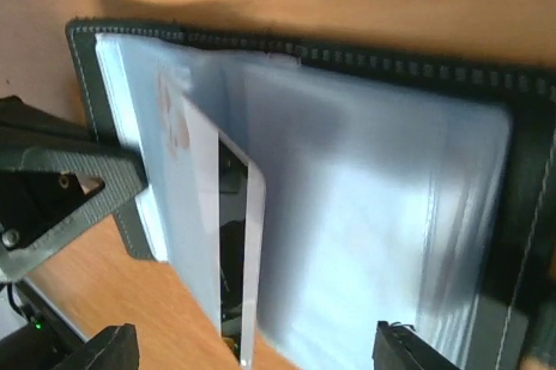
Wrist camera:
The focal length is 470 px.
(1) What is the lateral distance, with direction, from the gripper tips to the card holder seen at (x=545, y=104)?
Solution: About 1.9 inches to the right.
